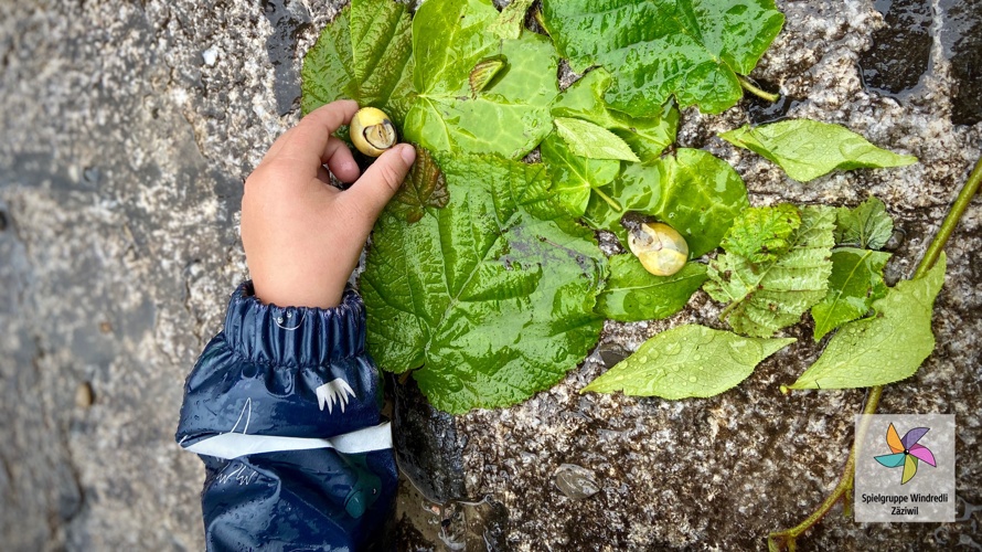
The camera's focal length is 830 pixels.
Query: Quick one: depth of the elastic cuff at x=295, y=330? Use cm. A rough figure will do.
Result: Around 33 cm.
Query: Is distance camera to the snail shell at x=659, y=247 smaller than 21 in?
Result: Yes.
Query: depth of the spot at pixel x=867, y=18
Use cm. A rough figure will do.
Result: Around 32 cm.
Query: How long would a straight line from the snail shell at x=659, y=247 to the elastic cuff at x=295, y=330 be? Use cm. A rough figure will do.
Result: Around 15 cm.
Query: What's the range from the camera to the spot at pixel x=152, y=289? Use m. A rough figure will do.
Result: Around 0.44 m.
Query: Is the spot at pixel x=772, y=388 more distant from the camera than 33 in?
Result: No.
